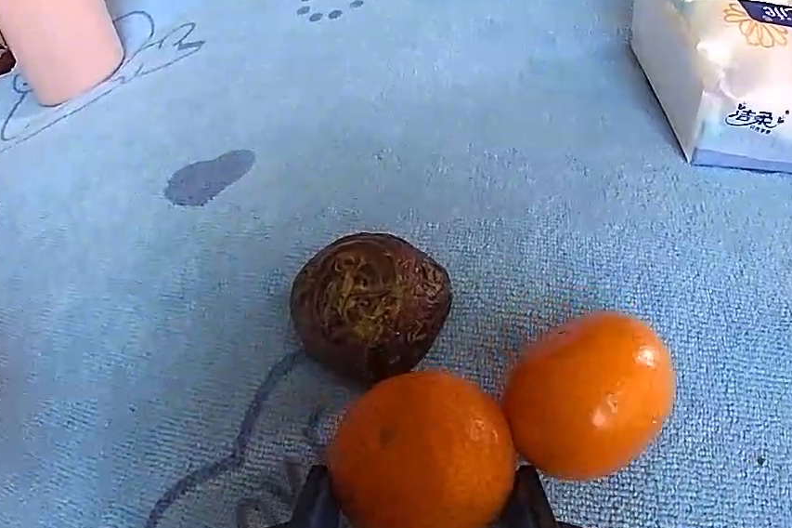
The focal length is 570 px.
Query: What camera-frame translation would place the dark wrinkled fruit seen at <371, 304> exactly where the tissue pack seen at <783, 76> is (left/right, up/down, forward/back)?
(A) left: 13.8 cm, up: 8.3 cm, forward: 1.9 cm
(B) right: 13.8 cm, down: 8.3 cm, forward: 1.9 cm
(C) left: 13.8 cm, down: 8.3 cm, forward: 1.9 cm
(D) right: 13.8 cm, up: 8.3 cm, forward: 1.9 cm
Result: D
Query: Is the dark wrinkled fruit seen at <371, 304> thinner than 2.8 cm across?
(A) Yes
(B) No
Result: B
